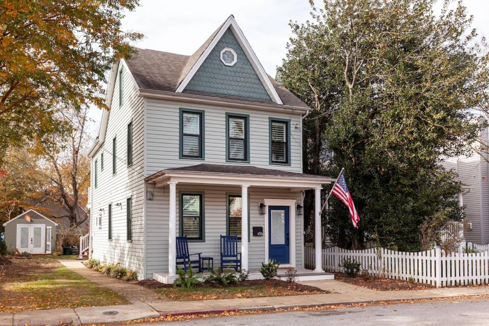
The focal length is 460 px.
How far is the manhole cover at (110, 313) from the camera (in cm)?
974.2
